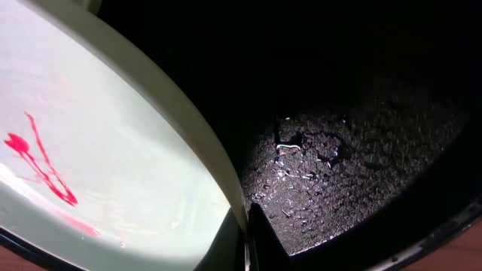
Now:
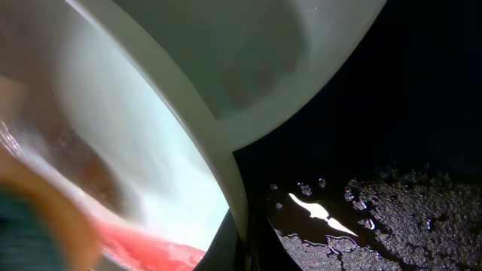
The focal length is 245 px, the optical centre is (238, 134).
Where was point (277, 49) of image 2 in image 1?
out of view
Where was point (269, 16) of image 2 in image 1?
out of view
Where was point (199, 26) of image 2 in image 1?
out of view
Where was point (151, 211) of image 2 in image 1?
[60, 141]
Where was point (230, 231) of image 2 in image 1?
on the gripper
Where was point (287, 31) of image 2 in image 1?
out of view
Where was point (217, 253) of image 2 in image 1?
on the gripper
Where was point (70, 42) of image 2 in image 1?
out of view
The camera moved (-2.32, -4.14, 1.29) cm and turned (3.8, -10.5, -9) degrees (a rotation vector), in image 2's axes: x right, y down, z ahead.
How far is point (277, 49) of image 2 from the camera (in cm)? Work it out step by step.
Same point in image 1: out of view, so can't triangulate
Depth by eye ≈ 9.6 cm
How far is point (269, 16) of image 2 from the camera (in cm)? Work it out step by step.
Same point in image 1: out of view, so can't triangulate
Depth by eye ≈ 9.1 cm
